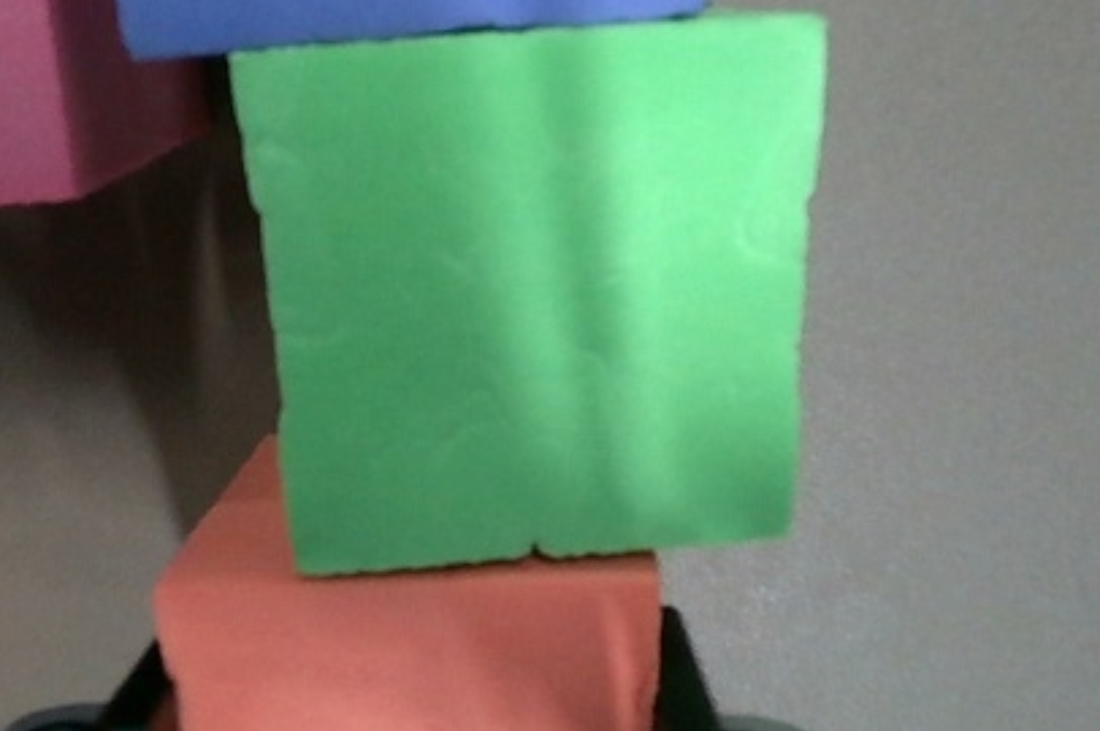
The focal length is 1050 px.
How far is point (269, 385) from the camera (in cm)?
17.7
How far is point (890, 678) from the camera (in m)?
0.19
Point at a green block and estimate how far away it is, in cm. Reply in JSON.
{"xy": [537, 231], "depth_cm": 10.4}
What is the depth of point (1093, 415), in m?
0.18
